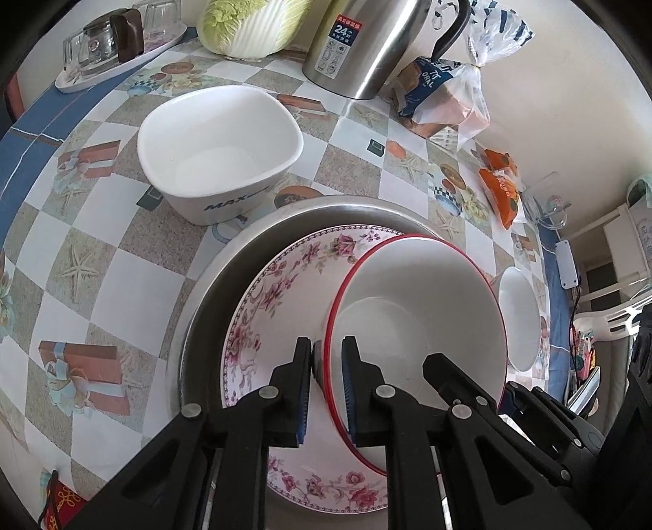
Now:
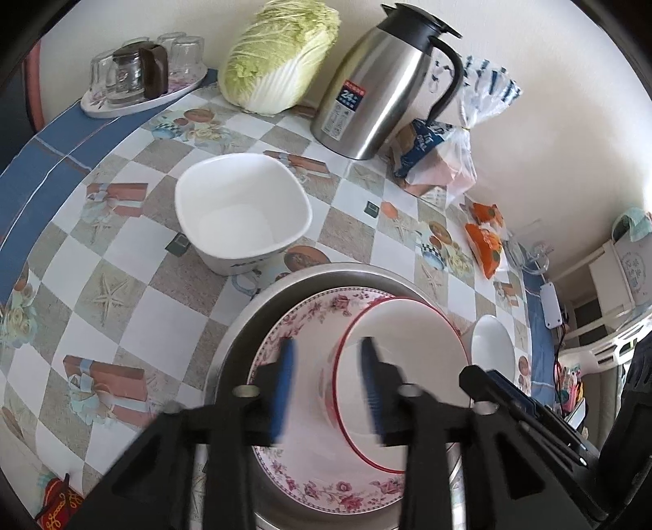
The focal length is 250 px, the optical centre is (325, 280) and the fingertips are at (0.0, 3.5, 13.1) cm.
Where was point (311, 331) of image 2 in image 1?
[308, 283]
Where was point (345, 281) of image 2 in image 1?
[348, 217]
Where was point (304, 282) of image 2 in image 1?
[295, 220]
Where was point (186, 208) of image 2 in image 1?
[152, 150]
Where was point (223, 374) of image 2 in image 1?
[190, 339]
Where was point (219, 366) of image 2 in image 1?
[185, 330]
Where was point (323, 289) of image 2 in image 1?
[320, 227]
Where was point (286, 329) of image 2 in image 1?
[273, 281]
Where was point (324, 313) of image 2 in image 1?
[323, 260]
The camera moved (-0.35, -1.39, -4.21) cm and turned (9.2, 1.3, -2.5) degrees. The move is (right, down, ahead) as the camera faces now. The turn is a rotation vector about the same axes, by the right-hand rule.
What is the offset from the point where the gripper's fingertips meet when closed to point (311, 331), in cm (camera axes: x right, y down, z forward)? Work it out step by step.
Same point in image 1: (308, 283)
Lens distortion: small
With the camera's turn undone = (308, 283) rotated by (-9.2, -1.3, 2.5) degrees = (301, 323)
Parallax in x = 301 - 311 = -10 px
Pixels from centre = 301 - 325 = -24 px
Depth = (focal length * move right - pixels from centre * move ahead) / parallax = (250 * (-0.35) - (-24) * (-4.21)) / (-10) = (-87.5 - 101.04) / (-10) = -188.54 / (-10) = 18.9 cm
Right of the camera = (x - centre x) * depth / focal length = (311 - 325) * 18.9 / 250 = -1.1 cm
Down from the camera = (y - centre y) * depth / focal length = (331 - 280) * 18.9 / 250 = 3.9 cm
Offset = (right, down, depth) - fingertips = (-1.1, 3.9, 18.9) - (0.0, 3.5, 13.1) = (-1.1, 0.4, 5.8) cm
Between the fingers? no
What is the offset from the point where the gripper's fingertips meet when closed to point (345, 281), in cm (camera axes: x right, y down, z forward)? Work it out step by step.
Same point in image 1: (348, 217)
Lens distortion: small
With the camera's turn undone = (348, 217) rotated by (-9.2, -1.3, 2.5) degrees = (344, 259)
Parallax in y = 259 - 281 = -22 px
Pixels from centre = 259 - 280 = -21 px
Depth = (focal length * move down - pixels from centre * move ahead) / parallax = (250 * (-1.39) - (-21) * (-4.21)) / (-22) = (-347.5 - 88.41) / (-22) = -435.91 / (-22) = 19.8 cm
Right of the camera = (x - centre x) * depth / focal length = (345 - 325) * 19.8 / 250 = 1.6 cm
Down from the camera = (y - centre y) * depth / focal length = (281 - 280) * 19.8 / 250 = 0.1 cm
Offset = (right, down, depth) - fingertips = (1.6, 0.1, 19.8) - (0.0, 3.5, 13.1) = (1.6, -3.4, 6.7) cm
Between the fingers? no
